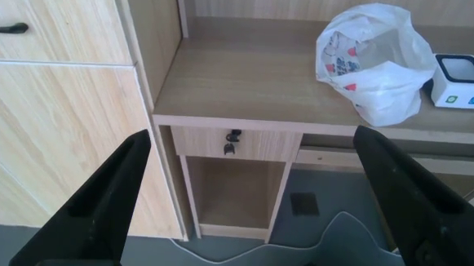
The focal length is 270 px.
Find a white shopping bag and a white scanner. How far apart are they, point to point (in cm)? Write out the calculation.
White shopping bag: at (374, 58), depth ≈ 62.5 cm
White scanner: at (459, 80), depth ≈ 50.5 cm
Offset in the image plane ≈ 12.7 cm
Depth offset = 62.5 - 50.5 = 12.0 cm
Distance = √(offset in the image plane² + depth offset²) = √(12.7² + 12.0²) = 17.5 cm
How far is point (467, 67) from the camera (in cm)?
52.7
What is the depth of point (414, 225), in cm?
8.7
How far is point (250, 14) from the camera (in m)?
0.743
